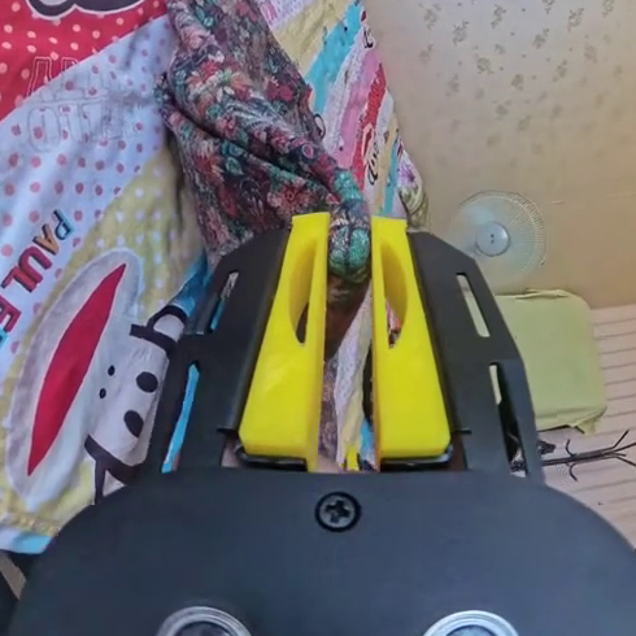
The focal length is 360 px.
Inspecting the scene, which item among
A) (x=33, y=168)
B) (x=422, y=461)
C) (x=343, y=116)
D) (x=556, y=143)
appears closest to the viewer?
(x=422, y=461)

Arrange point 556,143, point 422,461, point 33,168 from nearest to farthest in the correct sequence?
point 422,461, point 33,168, point 556,143

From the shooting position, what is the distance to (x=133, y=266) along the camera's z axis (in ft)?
1.005

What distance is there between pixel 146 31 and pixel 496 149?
5.616ft

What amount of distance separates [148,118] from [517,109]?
1.633m

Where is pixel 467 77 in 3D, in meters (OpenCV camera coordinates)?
(0.634, -0.994, 1.228)

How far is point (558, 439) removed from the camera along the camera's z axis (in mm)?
1990

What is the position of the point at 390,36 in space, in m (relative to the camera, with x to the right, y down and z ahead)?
(0.277, -1.112, 1.153)

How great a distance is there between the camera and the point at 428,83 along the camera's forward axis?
1299 millimetres

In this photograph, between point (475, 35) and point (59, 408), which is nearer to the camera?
point (59, 408)

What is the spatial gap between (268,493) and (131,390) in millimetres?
287

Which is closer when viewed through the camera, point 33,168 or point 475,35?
point 33,168

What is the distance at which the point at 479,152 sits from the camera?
60.79 inches

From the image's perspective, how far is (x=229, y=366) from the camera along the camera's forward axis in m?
0.080

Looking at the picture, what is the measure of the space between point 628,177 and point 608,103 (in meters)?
0.527

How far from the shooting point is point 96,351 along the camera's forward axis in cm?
26.9

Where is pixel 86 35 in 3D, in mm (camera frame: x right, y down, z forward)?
(-213, -225, 217)

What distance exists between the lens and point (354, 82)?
3.244 ft

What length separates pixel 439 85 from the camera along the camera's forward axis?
1.291 metres

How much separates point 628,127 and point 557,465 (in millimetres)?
1972

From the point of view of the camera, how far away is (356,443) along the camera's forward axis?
83.3cm

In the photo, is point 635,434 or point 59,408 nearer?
point 59,408

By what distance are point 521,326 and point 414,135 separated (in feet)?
4.918
